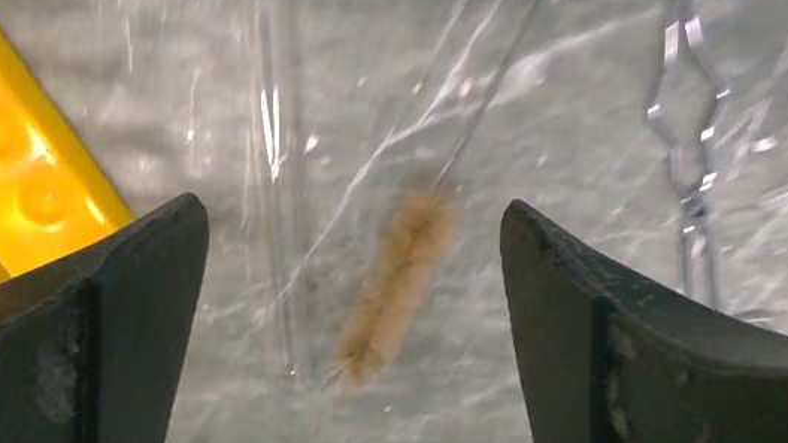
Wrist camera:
- How much distance separates the camera from the brush near x=421, y=225? Report lengths in centimetres. Say it as you would aloud.
- Twenty-nine centimetres
- In order to align with the brush near x=421, y=225, should the arm translate left or right?
- Right
